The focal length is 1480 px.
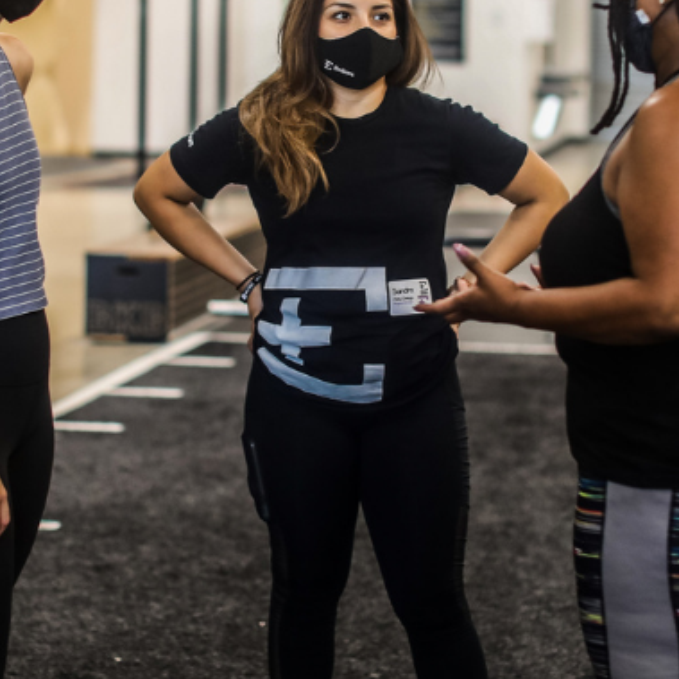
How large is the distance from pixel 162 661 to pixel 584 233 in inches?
66.6

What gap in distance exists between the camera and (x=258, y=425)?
2082mm

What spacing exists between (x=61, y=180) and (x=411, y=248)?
34.2 feet

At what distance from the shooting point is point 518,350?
20.3ft

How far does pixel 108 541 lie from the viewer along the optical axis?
145 inches

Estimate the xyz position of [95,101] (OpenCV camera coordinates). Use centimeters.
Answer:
(-232, -227, 1395)

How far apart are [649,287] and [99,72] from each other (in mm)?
12944

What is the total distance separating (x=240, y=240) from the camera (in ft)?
23.4

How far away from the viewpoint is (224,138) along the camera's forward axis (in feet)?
6.83

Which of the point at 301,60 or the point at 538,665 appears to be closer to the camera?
the point at 301,60

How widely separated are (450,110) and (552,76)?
12.9 metres

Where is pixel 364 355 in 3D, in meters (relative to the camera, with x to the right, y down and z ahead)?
(0.03, 0.02, 2.00)

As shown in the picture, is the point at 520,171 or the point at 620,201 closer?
the point at 620,201

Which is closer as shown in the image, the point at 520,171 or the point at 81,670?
the point at 520,171

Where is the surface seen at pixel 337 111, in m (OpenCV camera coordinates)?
(0.00, -0.32, 2.05)

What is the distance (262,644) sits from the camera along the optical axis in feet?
10.1

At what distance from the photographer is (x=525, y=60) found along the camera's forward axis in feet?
43.9

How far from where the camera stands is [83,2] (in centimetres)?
1356

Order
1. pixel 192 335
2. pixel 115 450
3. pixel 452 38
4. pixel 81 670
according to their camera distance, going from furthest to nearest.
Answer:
pixel 452 38 → pixel 192 335 → pixel 115 450 → pixel 81 670

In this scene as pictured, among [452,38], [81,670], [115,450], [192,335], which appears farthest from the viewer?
[452,38]

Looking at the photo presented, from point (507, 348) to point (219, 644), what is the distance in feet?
11.0

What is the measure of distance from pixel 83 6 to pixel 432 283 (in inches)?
479

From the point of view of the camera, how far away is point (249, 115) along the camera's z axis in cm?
204
